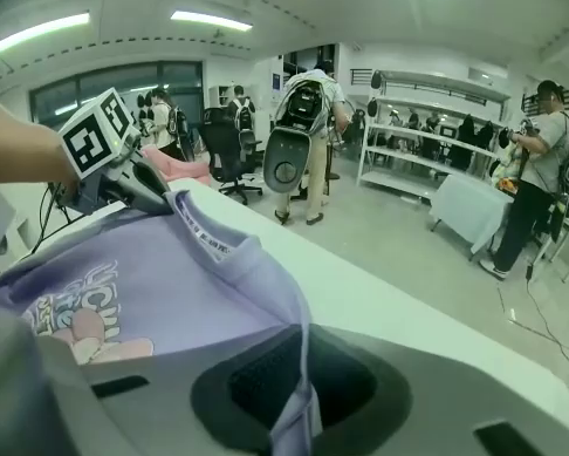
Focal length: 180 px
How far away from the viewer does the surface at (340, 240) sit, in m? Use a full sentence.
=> In this image, the depth of the surface at (340, 240) is roughly 1.561 m.
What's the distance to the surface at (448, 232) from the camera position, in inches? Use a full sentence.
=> Measured from the camera, the surface at (448, 232) is 60.4 in away.
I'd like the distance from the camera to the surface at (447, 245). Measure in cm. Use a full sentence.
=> From the lens, the surface at (447, 245) is about 135.7 cm away.
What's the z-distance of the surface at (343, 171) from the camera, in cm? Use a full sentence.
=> The surface at (343, 171) has a depth from the camera of 345.3 cm.
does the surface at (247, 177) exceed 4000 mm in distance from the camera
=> No
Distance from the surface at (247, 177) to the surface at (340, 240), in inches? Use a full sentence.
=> The straight-line distance between the surface at (340, 240) and the surface at (247, 177) is 54.8 in.
